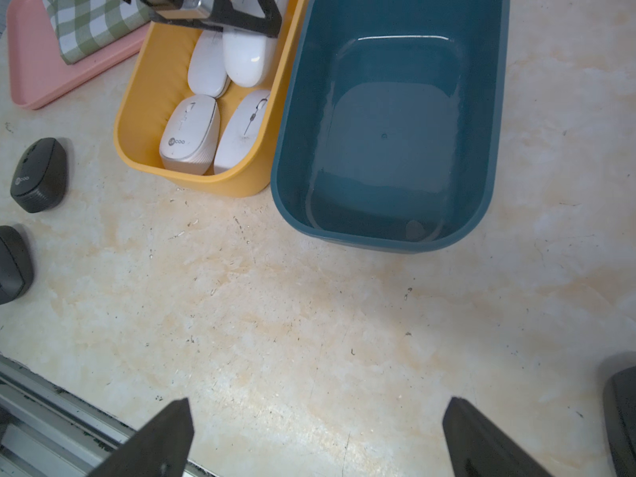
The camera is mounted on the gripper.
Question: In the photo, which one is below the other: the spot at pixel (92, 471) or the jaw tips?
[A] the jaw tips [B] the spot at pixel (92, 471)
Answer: B

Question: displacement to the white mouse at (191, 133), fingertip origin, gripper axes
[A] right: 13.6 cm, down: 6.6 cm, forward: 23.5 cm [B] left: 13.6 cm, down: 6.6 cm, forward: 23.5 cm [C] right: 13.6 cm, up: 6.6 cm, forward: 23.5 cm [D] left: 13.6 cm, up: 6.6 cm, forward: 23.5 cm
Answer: D

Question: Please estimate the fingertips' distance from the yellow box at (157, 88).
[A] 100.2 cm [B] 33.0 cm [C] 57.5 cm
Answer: B

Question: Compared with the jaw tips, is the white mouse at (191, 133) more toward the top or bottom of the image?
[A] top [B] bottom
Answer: A

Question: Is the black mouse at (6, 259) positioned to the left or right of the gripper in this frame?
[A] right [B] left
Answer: B

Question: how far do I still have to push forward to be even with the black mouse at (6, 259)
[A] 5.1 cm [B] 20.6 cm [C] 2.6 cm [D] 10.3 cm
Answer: B

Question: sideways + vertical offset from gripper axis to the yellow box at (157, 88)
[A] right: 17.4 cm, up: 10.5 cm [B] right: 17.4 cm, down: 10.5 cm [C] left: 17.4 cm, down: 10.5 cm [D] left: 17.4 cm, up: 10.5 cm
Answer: D

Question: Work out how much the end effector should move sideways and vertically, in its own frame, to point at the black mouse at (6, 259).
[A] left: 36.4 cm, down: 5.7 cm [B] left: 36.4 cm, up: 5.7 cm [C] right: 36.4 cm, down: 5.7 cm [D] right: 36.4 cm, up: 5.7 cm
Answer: A

